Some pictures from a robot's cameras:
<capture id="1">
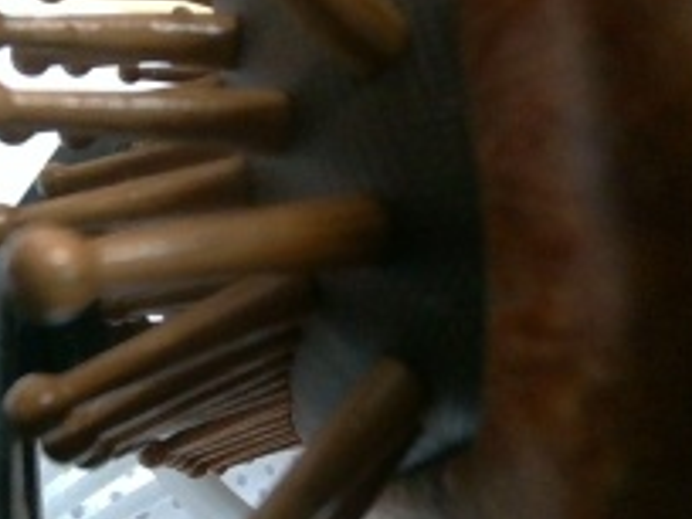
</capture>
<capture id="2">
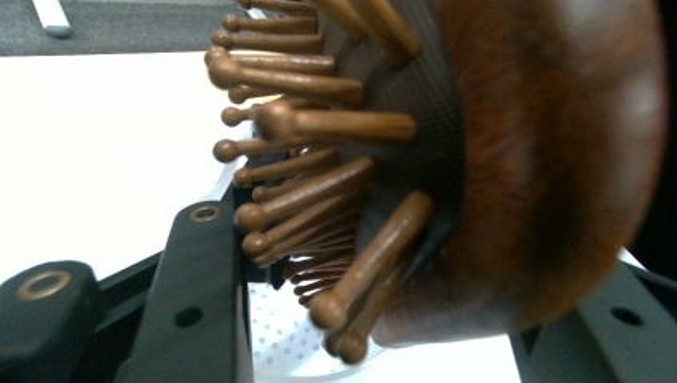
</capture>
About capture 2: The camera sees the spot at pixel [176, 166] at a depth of 25 centimeters.
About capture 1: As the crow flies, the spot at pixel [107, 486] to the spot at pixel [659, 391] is 12 centimeters.
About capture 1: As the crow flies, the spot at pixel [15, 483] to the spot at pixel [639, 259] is 5 centimeters.
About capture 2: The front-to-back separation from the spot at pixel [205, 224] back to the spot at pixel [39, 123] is 15 centimeters.
